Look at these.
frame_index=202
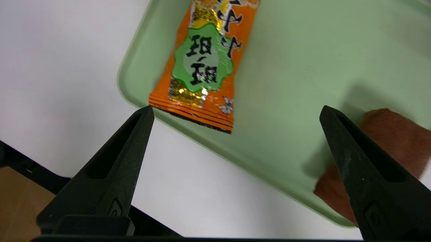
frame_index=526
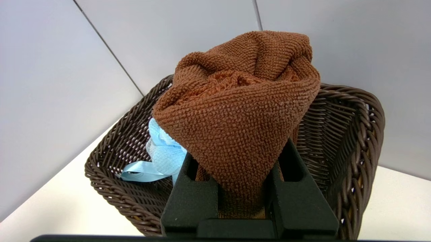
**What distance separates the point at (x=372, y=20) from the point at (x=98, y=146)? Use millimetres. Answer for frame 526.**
Approximately 320 millimeters.

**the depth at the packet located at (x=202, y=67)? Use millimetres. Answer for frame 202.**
Depth: 235 millimeters.

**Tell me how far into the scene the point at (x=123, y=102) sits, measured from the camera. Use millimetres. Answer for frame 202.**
Its depth is about 304 millimeters.

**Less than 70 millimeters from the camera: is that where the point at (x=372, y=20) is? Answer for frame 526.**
No

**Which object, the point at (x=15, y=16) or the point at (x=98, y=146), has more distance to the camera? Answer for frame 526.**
The point at (x=15, y=16), it's more distant.

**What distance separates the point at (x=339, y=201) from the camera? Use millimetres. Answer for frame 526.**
145 millimeters or so.

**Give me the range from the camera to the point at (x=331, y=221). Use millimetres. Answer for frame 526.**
It's about 63 millimeters away.

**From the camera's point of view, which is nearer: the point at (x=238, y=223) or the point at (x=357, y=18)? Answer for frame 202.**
That would be the point at (x=357, y=18).

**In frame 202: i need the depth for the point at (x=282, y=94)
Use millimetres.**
Depth: 276 millimeters.

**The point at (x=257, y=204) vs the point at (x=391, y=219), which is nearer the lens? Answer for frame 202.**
That would be the point at (x=391, y=219).

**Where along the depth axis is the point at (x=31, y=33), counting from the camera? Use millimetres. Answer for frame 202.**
Around 307 millimeters.

